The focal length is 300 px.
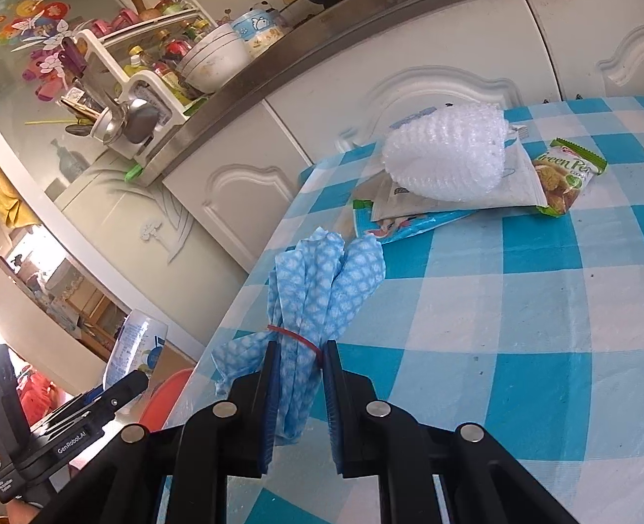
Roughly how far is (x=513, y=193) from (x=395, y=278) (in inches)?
4.18

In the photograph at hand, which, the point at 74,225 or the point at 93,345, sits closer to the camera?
the point at 74,225

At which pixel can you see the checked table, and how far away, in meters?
(551, 303), 0.136 meters

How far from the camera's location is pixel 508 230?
0.621 feet

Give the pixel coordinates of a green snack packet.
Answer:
(566, 180)

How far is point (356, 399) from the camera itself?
0.083 metres

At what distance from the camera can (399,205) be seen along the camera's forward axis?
0.239m

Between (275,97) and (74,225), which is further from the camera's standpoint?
(74,225)

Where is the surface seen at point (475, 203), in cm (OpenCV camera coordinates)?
(10.8, -4.2, 19.2)

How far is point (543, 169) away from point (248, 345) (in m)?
0.231

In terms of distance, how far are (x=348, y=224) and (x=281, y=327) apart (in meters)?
0.200

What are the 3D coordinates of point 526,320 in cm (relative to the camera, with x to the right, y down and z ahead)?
(11.5, 3.1, 14.1)

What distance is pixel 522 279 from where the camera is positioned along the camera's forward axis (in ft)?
0.521

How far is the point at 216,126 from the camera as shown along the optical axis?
0.489m

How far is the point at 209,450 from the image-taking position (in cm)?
5.8

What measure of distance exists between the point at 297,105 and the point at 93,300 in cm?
251.4

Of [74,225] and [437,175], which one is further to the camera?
[74,225]

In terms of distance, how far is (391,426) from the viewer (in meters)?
0.069

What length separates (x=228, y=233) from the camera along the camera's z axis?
744 millimetres

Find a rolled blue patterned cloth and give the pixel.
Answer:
(319,283)
